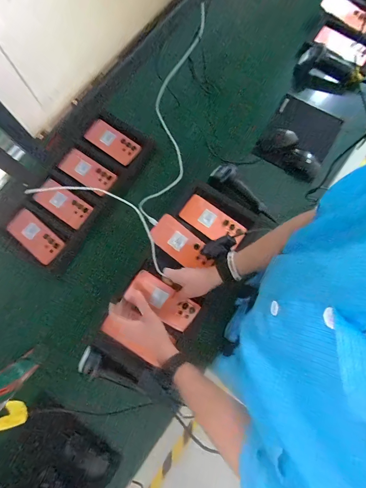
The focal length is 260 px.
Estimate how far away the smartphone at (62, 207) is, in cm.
73.5
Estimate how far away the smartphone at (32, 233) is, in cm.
71.3
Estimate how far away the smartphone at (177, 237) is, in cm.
66.3
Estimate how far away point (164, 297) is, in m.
0.592
